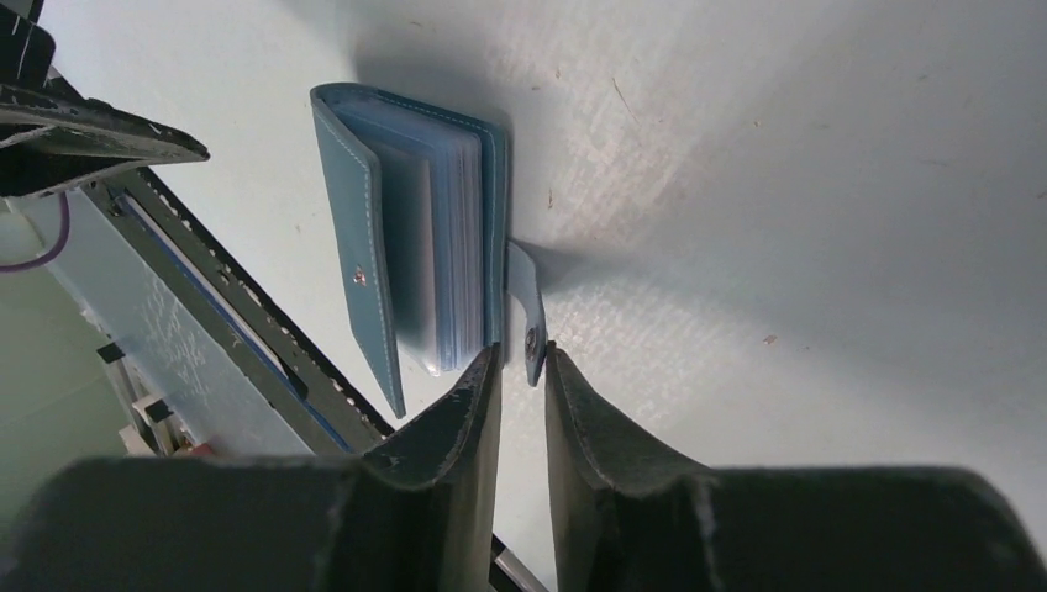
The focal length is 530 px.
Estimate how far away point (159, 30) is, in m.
0.271
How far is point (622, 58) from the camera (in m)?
0.132
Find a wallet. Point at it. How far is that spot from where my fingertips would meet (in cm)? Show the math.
Where the fingertips would meet: at (522, 356), depth ≈ 14.9 cm
Wallet: at (412, 157), depth ≈ 15.3 cm
Forward = object depth − fingertip depth = 15.3 − 14.9 = 0.4 cm
Right of the fingertips ≈ -3.1 cm
Down from the fingertips ≈ -5.7 cm
Total distance = √(forward² + right² + down²) = √(0.4² + (-3.1)² + (-5.7)²) = 6.5 cm
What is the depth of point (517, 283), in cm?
19.0
